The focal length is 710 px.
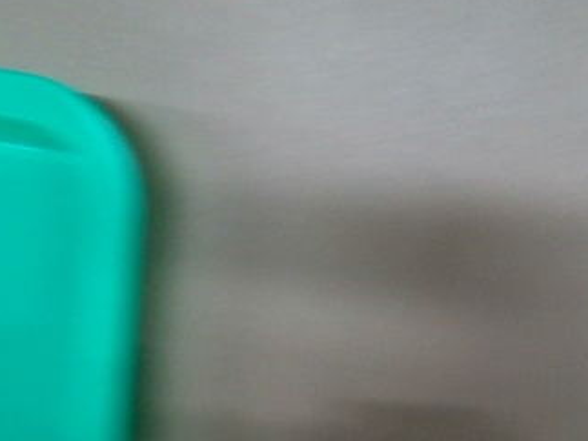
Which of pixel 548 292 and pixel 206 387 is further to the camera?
pixel 206 387

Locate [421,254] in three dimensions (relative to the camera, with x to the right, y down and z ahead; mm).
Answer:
(43, 11, 236)

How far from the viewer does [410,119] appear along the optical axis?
23.2 centimetres

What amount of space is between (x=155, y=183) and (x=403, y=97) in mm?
90

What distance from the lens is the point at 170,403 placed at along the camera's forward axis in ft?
0.849

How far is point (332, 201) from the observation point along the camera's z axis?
24.0 centimetres

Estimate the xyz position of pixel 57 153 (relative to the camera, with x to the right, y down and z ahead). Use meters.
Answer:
(-0.082, -0.023, 0.256)

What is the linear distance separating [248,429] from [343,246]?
0.076 m

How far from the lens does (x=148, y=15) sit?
0.246 metres

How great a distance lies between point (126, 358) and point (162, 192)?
0.191 ft

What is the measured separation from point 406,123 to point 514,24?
0.147 ft

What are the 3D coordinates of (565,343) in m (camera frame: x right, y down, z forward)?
(0.092, 0.041, 0.229)

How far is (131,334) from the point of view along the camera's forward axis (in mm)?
242

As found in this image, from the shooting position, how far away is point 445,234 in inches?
9.20

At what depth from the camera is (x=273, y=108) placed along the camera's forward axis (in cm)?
24.0

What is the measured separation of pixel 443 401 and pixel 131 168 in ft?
0.428

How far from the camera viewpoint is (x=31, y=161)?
0.259 m

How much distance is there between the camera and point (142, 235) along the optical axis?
24.5 cm

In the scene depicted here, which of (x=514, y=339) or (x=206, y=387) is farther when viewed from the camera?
(x=206, y=387)

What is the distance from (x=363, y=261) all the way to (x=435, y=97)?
5.9 centimetres

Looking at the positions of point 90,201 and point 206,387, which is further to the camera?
point 206,387
